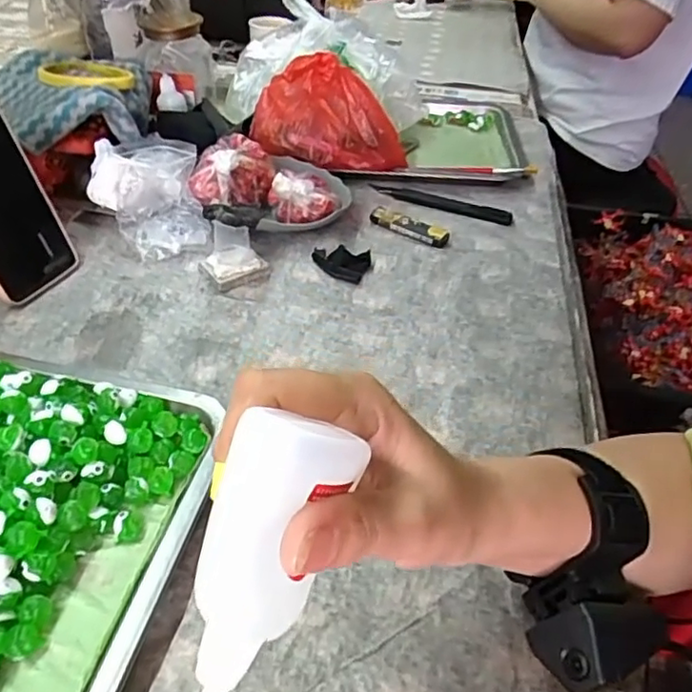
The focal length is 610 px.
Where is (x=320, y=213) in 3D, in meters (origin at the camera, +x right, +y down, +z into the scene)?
(-0.025, -0.126, 0.574)

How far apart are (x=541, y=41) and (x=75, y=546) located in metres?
1.102

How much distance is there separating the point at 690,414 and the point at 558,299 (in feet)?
1.106

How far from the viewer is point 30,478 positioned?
323 millimetres

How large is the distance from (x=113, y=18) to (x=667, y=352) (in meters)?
0.790

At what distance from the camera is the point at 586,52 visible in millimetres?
1007

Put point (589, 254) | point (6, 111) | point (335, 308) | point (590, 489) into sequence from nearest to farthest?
point (590, 489)
point (335, 308)
point (6, 111)
point (589, 254)

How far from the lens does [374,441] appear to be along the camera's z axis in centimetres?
20.1

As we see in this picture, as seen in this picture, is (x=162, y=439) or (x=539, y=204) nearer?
(x=162, y=439)

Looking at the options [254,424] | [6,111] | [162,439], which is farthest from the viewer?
[6,111]

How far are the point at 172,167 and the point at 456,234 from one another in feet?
0.904

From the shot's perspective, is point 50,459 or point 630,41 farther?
point 630,41

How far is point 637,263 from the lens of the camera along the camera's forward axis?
2.986 ft

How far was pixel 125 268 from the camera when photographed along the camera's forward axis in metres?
0.529

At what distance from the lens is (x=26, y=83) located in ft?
1.982

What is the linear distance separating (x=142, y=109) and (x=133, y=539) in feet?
1.547

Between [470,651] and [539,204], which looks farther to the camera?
[539,204]

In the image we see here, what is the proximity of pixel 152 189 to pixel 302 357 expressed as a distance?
0.742 feet

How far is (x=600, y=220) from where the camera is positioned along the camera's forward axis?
100.5 centimetres

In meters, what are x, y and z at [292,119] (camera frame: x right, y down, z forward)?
(-0.056, -0.235, 0.621)

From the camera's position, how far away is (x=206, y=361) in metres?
0.451

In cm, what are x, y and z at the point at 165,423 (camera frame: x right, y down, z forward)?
(-11.2, 4.8, 37.5)

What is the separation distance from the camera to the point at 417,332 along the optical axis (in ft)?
1.589
